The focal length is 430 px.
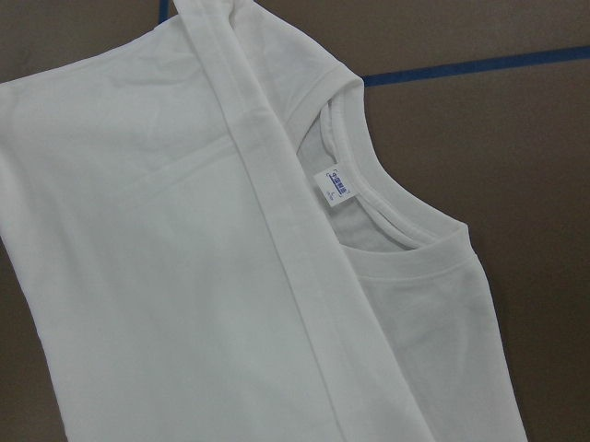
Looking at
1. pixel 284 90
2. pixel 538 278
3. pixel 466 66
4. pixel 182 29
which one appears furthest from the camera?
pixel 182 29

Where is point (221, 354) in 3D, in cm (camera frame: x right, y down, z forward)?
(-5.8, 10.6, 33.2)

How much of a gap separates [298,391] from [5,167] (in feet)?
1.15

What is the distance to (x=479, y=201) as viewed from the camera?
1.020 feet

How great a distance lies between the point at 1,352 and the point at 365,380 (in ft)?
1.10

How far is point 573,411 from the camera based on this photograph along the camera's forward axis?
0.886 feet

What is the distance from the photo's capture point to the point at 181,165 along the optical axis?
0.37 meters

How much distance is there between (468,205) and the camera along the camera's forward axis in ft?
1.02

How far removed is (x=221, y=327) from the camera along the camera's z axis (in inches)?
13.25

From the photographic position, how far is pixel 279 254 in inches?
13.19

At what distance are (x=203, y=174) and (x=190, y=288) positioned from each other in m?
0.10

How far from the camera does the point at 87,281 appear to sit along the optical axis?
14.77 inches

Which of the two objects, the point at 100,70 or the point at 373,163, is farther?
the point at 100,70

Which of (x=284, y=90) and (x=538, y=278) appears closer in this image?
(x=538, y=278)

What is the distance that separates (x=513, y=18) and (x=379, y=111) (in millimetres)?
125

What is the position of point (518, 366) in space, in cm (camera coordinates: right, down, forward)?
(14.8, 9.8, 28.3)

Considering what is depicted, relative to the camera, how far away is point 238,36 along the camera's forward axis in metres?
0.39

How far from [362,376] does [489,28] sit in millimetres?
285

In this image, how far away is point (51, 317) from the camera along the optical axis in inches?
14.80

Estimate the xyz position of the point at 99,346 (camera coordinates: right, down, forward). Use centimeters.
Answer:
(-16.7, 10.8, 36.2)

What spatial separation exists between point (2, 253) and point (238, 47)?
0.30 m

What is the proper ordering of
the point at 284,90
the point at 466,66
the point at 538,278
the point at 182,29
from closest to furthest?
the point at 538,278 → the point at 466,66 → the point at 284,90 → the point at 182,29

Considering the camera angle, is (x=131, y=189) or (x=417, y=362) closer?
(x=417, y=362)
